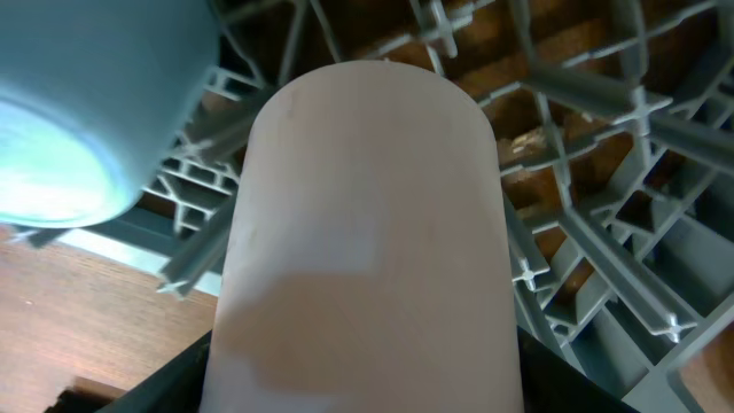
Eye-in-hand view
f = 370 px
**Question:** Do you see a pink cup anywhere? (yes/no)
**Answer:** yes

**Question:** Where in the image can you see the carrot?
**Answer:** carrot not found

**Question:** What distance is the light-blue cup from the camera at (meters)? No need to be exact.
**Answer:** roughly 0.10m

